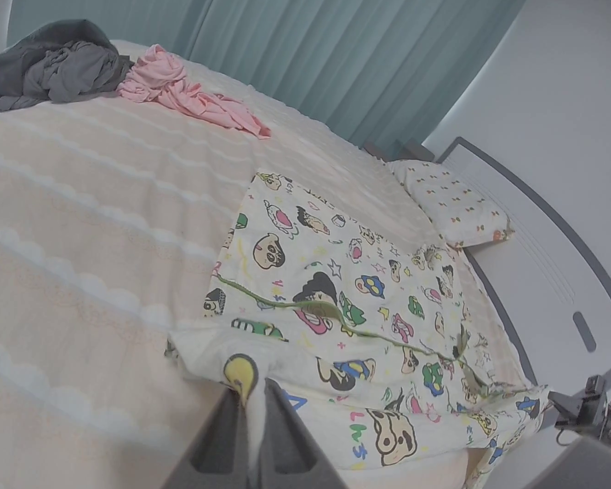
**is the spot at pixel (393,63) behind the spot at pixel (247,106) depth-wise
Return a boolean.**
True

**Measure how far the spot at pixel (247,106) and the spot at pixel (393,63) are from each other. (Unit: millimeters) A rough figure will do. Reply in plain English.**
Measured point to point, the spot at pixel (247,106) and the spot at pixel (393,63) are 1223 millimetres apart.

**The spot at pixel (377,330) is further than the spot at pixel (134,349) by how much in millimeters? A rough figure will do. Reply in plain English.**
The offset in depth of the spot at pixel (377,330) relative to the spot at pixel (134,349) is 154 millimetres.

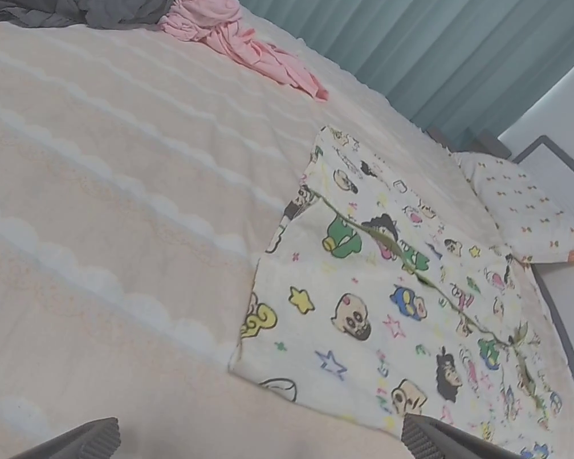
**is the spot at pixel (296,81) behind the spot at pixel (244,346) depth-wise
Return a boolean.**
True

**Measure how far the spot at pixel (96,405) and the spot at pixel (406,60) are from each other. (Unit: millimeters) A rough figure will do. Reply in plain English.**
Measured point to point, the spot at pixel (96,405) and the spot at pixel (406,60) are 1805 millimetres apart.

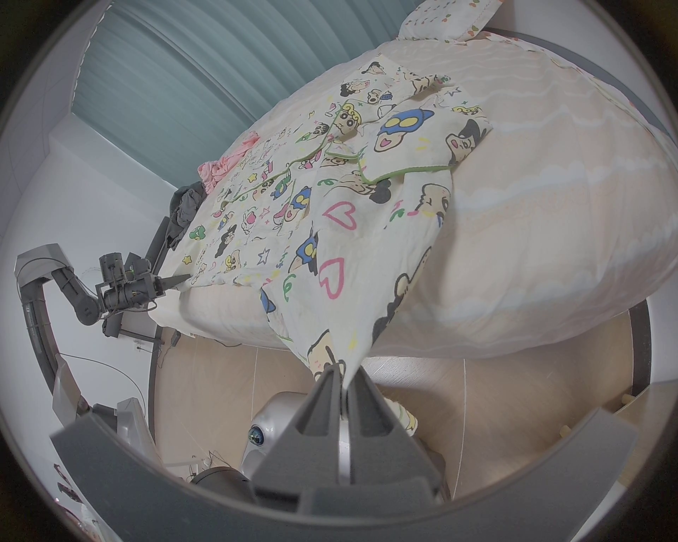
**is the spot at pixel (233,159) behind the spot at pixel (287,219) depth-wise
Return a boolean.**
True

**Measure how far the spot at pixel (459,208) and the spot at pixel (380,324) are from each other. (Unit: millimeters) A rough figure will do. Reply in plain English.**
Measured point to point, the spot at pixel (459,208) and the spot at pixel (380,324) are 101 millimetres apart.

